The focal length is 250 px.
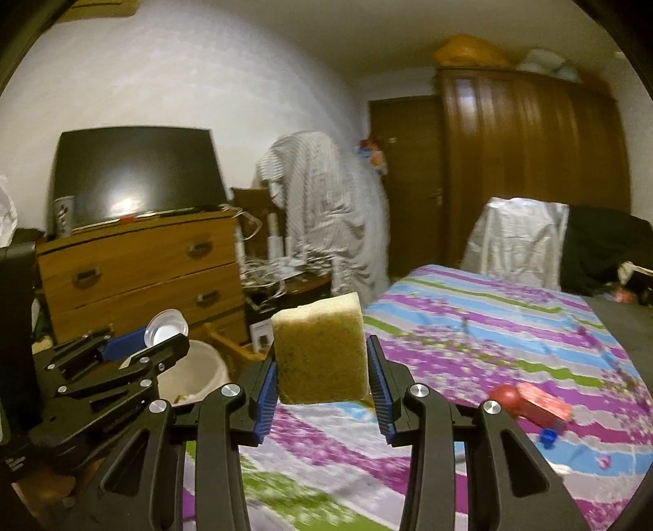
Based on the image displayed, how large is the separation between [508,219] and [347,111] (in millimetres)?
1957

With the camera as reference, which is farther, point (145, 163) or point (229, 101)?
point (229, 101)

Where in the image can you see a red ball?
(504, 398)

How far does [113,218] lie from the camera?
68.0 centimetres

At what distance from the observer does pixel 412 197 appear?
2462 millimetres

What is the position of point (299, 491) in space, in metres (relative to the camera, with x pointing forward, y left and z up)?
(0.209, 0.029, -0.240)

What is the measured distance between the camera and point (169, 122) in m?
0.91

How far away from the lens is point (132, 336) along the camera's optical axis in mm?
162

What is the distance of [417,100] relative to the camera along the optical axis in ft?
6.89

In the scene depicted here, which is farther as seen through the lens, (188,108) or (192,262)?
(188,108)

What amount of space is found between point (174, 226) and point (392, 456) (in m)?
0.87

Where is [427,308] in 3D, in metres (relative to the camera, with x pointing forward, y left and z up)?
(0.750, -0.323, -0.089)

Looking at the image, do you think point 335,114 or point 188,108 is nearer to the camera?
point 188,108

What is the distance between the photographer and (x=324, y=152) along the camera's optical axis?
1.43 m

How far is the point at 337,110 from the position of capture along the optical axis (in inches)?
82.12

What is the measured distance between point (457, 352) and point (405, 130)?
261.0 cm

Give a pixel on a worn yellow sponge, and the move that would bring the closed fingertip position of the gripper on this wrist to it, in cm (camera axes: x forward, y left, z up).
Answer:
(319,351), offset (-3.0, 0.4, 0.7)

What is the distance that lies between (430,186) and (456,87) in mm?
1104

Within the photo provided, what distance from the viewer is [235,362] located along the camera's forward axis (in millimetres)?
523
